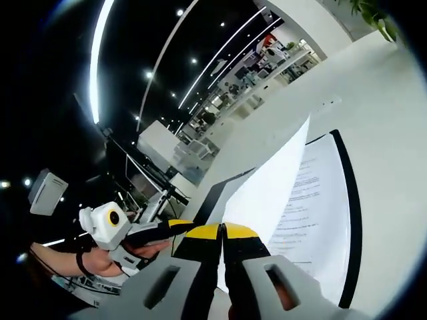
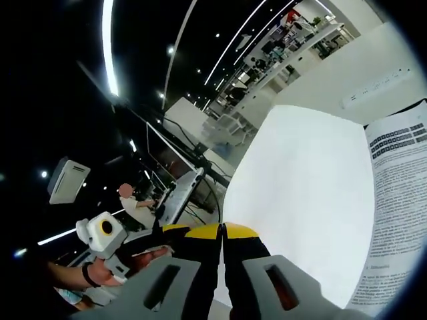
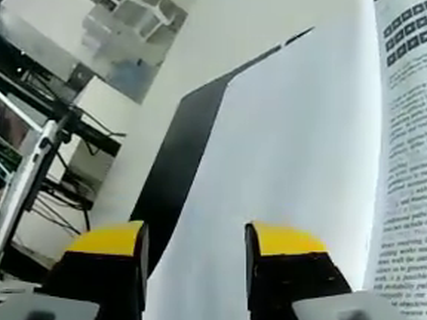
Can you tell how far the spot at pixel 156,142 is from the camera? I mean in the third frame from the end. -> Approximately 4.351 meters
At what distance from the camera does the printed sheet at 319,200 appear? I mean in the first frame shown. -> Approximately 0.158 meters
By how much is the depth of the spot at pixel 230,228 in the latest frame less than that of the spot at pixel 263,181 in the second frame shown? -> 0.147 meters
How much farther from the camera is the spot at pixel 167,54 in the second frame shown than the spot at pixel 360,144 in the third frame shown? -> 2.174 meters
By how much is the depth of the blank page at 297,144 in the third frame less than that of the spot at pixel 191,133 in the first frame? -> 4.704 meters
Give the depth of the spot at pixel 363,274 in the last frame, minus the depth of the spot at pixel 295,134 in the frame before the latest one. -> -0.242 meters
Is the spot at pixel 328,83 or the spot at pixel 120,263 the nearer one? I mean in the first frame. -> The spot at pixel 120,263
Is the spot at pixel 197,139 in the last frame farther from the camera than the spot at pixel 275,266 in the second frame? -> Yes
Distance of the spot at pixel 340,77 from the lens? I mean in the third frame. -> Approximately 0.190 meters
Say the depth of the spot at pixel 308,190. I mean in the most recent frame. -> Approximately 0.172 meters
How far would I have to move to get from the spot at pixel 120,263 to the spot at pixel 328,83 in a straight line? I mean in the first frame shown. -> Approximately 0.734 meters
